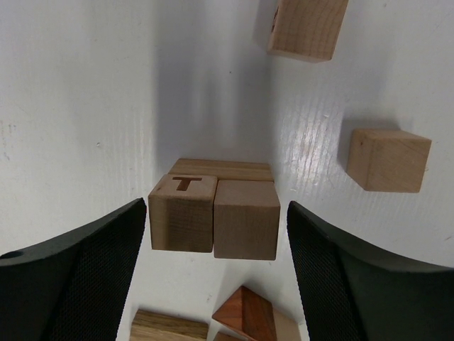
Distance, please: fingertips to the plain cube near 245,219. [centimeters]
Around 2.9 centimetres
